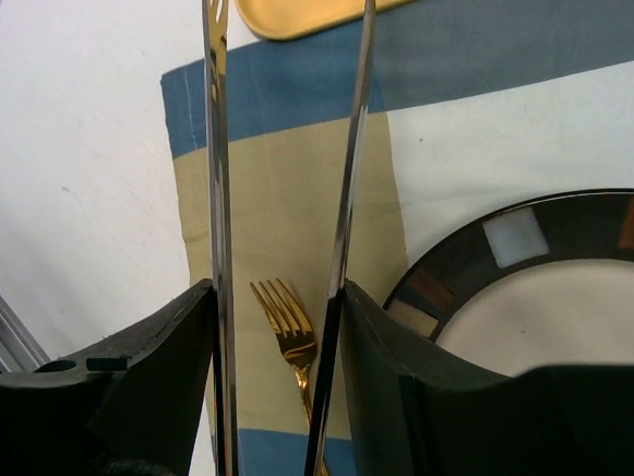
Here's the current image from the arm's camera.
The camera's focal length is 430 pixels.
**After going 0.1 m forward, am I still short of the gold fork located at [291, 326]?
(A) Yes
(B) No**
B

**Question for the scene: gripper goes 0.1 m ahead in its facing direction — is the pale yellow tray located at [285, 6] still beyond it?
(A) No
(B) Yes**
B

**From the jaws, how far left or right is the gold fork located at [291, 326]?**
Right by 0.003 m.

